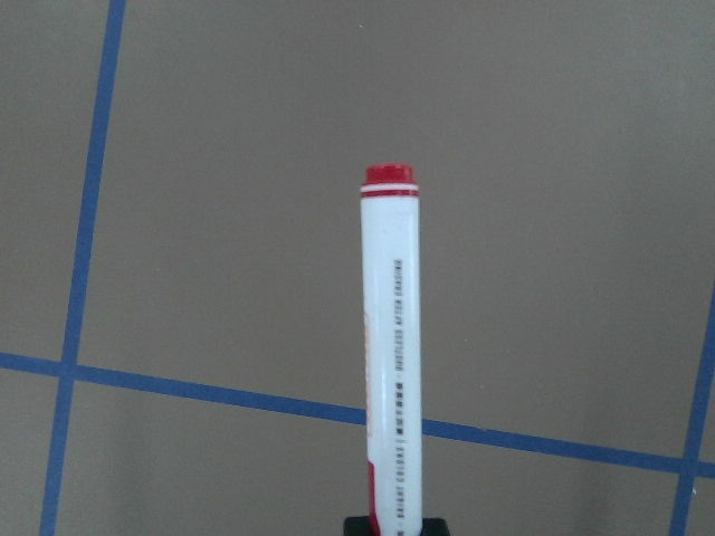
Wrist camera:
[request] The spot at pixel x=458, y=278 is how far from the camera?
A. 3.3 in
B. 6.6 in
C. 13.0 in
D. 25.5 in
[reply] C
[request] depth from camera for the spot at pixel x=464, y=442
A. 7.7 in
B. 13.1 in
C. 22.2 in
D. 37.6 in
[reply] B
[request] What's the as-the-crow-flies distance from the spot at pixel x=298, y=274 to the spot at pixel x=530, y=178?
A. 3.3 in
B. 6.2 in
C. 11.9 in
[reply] B
